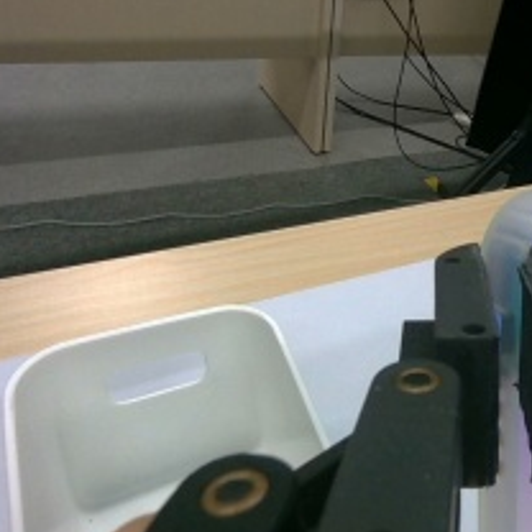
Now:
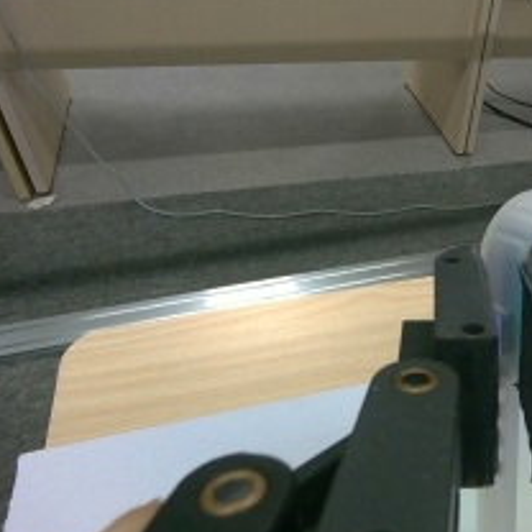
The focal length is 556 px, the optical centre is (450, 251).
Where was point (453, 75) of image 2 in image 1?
[304, 74]
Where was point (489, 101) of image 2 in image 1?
[347, 100]
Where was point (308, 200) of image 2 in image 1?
[153, 205]
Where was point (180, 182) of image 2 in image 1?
[1, 193]
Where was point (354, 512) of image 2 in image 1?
on the gripper
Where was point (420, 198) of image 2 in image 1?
[276, 197]
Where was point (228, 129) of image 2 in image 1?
[60, 135]
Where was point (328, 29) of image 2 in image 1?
[161, 26]
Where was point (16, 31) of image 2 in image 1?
out of view
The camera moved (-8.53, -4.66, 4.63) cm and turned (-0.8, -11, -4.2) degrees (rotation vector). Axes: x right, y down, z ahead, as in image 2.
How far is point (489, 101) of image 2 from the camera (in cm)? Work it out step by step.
In image 1: (347, 100)
Lens distortion: small
With the camera's turn undone = (347, 100) rotated by (0.8, 11, 4.2) degrees = (466, 91)
Parallax in x = 466 − 489 = -23 px
Pixels from centre = 466 − 450 = 16 px
Depth = (focal length × move right − pixels from centre × move ahead) / parallax = (556 × (-8.53) − 16 × 4.63) / (-23) = (-4742.68 − 74.08) / (-23) = -4816.76 / (-23) = 209.4 cm
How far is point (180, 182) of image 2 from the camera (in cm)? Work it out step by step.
In image 1: (1, 193)
Lens distortion: too large to triangulate
Depth by eye ≈ 146.3 cm
